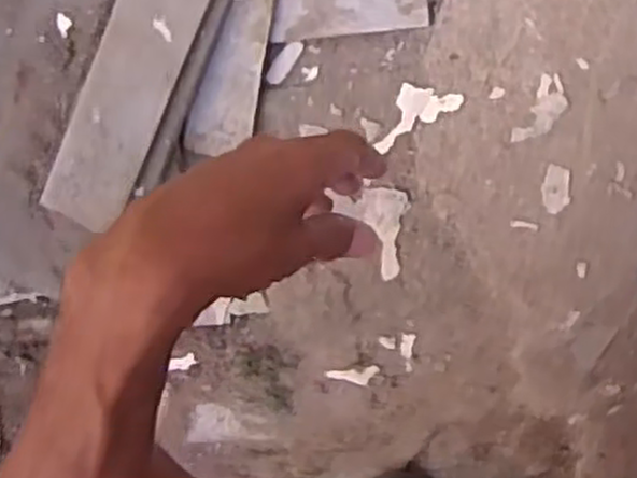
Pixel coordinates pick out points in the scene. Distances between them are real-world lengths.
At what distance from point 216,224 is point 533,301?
379 mm

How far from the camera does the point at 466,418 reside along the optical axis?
2.240ft

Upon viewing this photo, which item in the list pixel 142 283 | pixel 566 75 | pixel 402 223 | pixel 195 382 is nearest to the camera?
pixel 142 283

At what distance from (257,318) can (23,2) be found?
1.038 feet

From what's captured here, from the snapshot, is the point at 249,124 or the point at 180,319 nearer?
the point at 180,319

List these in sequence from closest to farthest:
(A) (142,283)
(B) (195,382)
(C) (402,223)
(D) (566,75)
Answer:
1. (A) (142,283)
2. (D) (566,75)
3. (C) (402,223)
4. (B) (195,382)

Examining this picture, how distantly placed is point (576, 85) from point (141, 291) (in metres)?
0.420

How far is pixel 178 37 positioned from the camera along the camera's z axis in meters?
0.689

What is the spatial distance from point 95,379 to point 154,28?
0.424 metres

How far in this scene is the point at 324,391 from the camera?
2.421ft

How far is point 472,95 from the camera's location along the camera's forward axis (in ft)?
2.168

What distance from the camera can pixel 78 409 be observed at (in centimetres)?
32.8

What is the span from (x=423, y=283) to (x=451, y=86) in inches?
6.30

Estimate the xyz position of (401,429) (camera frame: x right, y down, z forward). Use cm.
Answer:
(7.0, 16.0, 70.8)

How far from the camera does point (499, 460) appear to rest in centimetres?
68.7

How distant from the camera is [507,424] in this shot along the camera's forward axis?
0.676 m

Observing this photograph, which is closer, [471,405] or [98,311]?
[98,311]

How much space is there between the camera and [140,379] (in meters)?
0.332

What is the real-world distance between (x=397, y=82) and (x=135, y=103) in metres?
0.208

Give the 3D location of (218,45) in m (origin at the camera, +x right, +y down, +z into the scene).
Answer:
(-0.076, -0.152, 0.700)

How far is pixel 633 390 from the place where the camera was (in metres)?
0.635

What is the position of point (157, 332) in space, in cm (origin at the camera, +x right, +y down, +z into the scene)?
(-5.9, 3.5, 32.8)

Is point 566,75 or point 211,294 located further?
point 566,75
